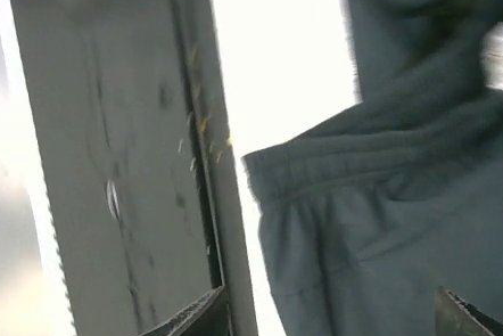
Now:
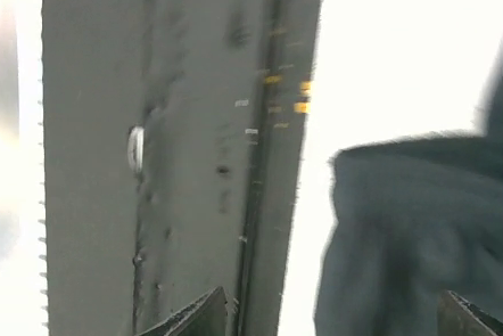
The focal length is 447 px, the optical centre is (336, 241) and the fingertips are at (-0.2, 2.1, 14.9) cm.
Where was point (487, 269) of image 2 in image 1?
[393, 212]
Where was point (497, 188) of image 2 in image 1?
[381, 140]
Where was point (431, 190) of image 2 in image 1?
[329, 162]
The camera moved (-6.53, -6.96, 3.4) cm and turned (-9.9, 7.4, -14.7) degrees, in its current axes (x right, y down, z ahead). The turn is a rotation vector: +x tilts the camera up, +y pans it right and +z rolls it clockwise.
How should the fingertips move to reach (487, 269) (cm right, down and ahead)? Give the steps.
Same point in image 1: (393, 212)
Lens distortion: small
Corrected for the turn = (393, 212) rotated by (9.9, -7.4, 14.7) degrees = (352, 143)
Shift in x = 352 - 487 = -135 px
Pixels from centre = 352 - 336 = 16 px
Depth = (focal length · move right - pixels from centre · move ahead) / shift = (447 · (-6.53) - 16 · 3.4) / (-135) = (-2918.91 - 54.4) / (-135) = -2973.31 / (-135) = 22.0 cm
Right of the camera = (x - centre x) · depth / focal length = (487 - 336) · 22.0 / 447 = 7.4 cm
Down from the camera = (y - centre y) · depth / focal length = (269 - 241) · 22.0 / 447 = 1.4 cm
From the fingertips = (right, down, depth) - fingertips = (7.4, 1.4, 22.0) - (-0.2, 2.1, 14.9) = (7.6, -0.7, 7.1) cm
Would closing now pinch that exact spot? no
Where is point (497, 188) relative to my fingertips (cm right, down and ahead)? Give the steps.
Same point in image 1: (381, 140)
Lens distortion: small
Corrected for the turn = (381, 140) rotated by (9.9, -7.4, 14.7) degrees = (360, 65)
Shift in x = 360 - 497 = -137 px
Pixels from centre = 360 - 336 = 24 px
Depth = (focal length · move right - pixels from centre · move ahead) / shift = (447 · (-6.53) - 24 · 3.4) / (-137) = (-2918.91 - 81.6) / (-137) = -3000.51 / (-137) = 21.9 cm
Right of the camera = (x - centre x) · depth / focal length = (497 - 336) · 21.9 / 447 = 7.9 cm
Down from the camera = (y - centre y) · depth / focal length = (188 - 241) · 21.9 / 447 = -2.6 cm
From the fingertips = (right, down, depth) - fingertips = (7.9, -2.6, 21.9) - (-0.2, 2.1, 14.9) = (8.1, -4.7, 7.0) cm
Would closing now pinch that exact spot? no
